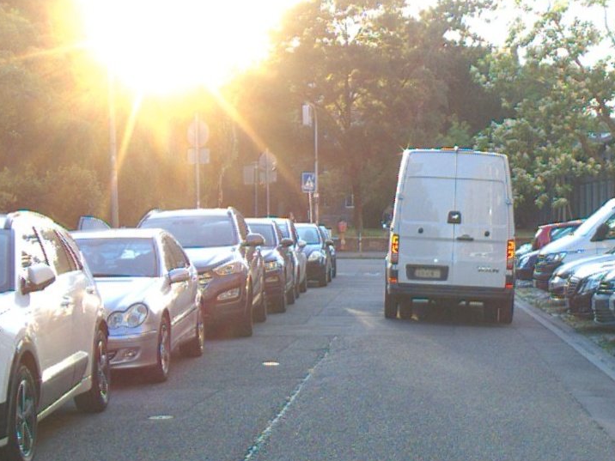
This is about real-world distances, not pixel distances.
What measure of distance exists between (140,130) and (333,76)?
40393 mm

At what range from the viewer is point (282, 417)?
35.1 feet

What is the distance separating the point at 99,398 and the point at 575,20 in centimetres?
5255

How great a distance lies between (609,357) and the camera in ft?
53.8

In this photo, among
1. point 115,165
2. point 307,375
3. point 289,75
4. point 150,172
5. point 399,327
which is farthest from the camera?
point 289,75

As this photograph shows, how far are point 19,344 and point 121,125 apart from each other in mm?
31963

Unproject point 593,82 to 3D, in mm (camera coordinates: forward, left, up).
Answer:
(57599, -12051, 5948)

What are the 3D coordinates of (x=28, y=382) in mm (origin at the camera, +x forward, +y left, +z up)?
(8563, 1660, -871)

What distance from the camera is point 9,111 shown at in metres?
33.2

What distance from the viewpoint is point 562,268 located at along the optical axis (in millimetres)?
25347

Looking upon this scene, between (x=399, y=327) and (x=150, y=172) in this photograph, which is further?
(x=150, y=172)

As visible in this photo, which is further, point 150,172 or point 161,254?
point 150,172

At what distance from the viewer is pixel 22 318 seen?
28.3 ft

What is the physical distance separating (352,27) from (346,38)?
71 cm

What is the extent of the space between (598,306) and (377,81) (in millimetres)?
59384

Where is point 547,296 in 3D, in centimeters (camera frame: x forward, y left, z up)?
(3021, -527, -139)

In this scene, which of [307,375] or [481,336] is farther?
[481,336]

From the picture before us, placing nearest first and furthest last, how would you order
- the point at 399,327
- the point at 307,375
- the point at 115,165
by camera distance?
the point at 307,375
the point at 399,327
the point at 115,165

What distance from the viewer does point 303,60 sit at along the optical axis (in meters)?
77.1

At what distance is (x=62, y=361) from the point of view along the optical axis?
9.75m

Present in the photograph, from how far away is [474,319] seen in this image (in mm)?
22413

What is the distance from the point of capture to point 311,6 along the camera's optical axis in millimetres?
79374

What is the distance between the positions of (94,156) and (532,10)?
26678 mm
